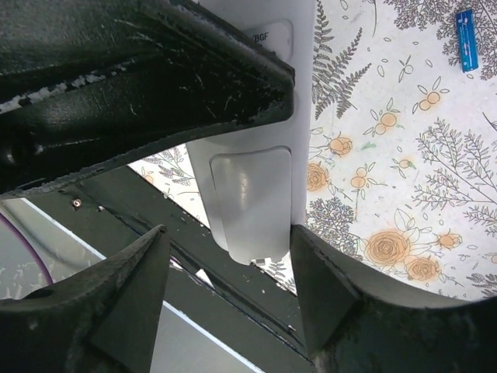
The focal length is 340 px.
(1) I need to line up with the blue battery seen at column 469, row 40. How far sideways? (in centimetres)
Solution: right 17.5
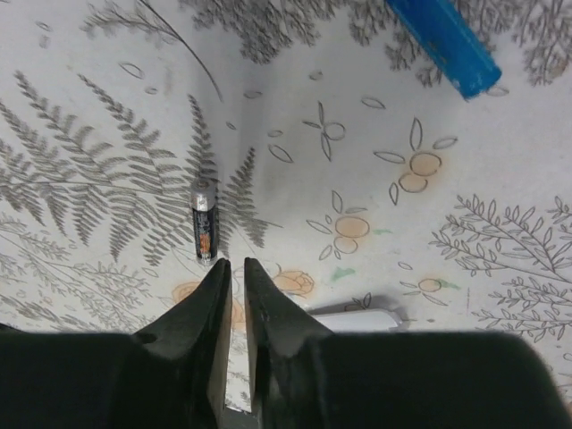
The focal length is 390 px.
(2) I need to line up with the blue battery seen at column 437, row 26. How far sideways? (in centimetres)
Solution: right 4.9
